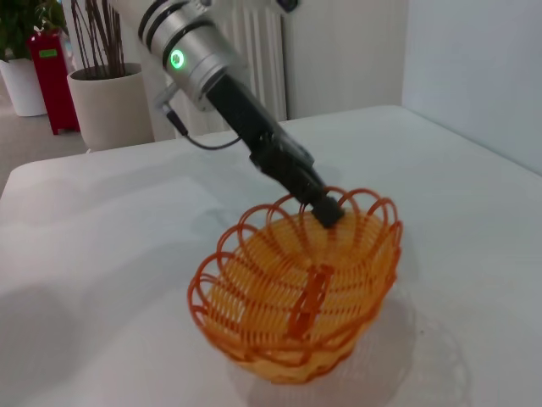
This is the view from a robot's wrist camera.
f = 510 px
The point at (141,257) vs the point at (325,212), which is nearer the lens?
point at (325,212)
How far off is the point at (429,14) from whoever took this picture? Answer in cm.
71.7
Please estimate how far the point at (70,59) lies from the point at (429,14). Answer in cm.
253.4
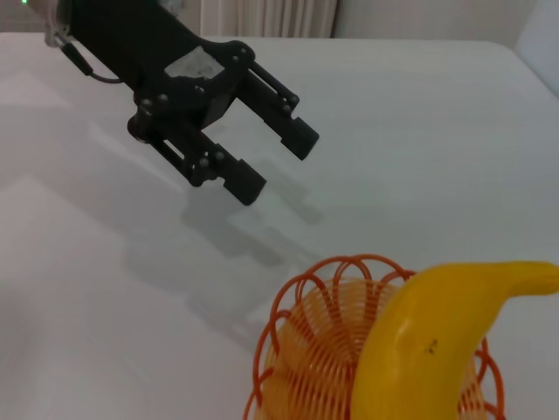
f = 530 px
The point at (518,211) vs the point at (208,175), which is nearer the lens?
point at (208,175)
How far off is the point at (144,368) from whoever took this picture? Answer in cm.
29.3
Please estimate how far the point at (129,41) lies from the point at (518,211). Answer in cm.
31.6
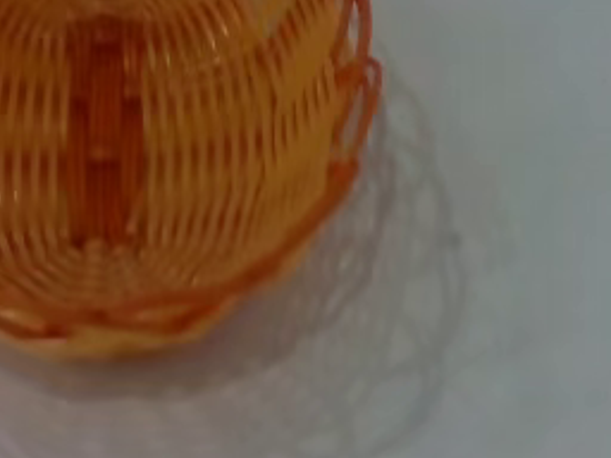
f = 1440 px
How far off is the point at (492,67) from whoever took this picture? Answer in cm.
38.1
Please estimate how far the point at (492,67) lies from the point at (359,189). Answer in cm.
5.8
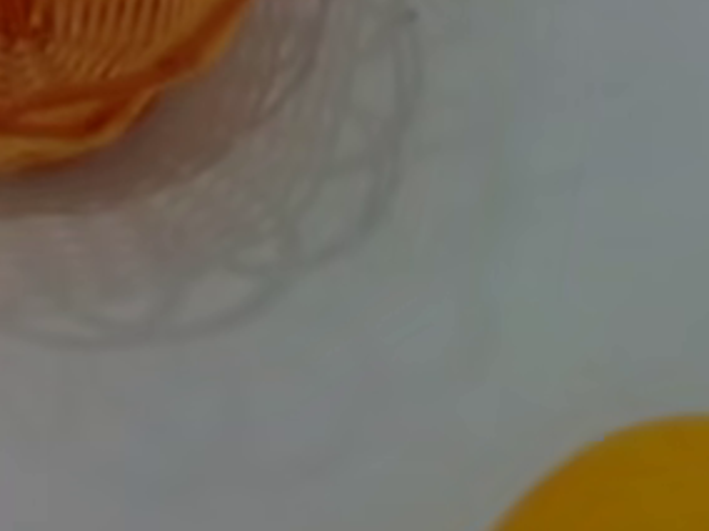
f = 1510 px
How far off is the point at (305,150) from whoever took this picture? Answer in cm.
29.0
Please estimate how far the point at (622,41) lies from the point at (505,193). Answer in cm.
4.7
